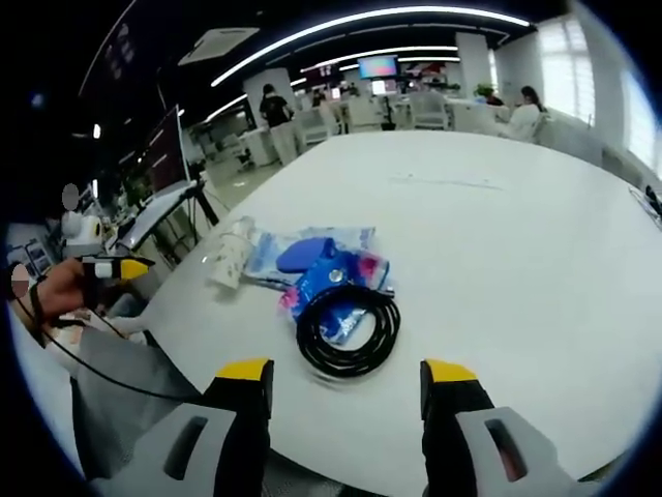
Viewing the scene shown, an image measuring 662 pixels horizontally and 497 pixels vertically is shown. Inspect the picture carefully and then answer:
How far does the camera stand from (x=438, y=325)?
0.744 feet

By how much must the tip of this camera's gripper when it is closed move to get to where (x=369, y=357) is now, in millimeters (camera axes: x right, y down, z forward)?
(18, 47, 80)

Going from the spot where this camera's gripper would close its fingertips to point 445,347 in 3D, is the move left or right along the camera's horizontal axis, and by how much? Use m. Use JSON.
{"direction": "right", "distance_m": 0.102}

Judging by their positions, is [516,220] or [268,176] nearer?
[516,220]

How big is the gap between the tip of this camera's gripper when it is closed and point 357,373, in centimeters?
9.6

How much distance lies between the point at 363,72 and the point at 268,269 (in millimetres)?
3418

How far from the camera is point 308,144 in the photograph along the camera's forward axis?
2954 millimetres

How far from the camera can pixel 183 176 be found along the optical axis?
0.459m

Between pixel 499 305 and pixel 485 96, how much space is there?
12.184 feet

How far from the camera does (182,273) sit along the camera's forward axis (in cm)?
43.3

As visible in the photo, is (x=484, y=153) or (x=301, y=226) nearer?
(x=301, y=226)

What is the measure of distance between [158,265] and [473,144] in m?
1.918

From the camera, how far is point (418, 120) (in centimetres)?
254.0

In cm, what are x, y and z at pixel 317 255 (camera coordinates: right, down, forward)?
(-3.8, -0.4, 34.0)

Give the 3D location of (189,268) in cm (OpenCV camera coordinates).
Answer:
(-36.9, 2.7, 43.9)

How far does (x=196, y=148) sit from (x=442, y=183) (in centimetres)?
562.6

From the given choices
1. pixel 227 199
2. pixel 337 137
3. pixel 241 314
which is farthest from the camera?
pixel 227 199

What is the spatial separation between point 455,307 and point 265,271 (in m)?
0.290

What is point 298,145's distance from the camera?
308.2cm

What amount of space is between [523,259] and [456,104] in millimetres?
3031

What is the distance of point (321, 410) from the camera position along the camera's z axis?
0.185 meters

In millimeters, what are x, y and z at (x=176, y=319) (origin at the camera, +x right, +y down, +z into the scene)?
(-321, 120, 323)

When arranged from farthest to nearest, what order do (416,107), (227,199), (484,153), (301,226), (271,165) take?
(271,165) > (227,199) > (416,107) > (484,153) > (301,226)

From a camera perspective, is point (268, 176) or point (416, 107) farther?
point (268, 176)

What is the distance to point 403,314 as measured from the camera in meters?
0.250

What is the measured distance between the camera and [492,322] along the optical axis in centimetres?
20.6

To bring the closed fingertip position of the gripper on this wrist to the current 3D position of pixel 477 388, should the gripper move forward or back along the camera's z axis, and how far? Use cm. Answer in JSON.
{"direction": "back", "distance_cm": 6.1}
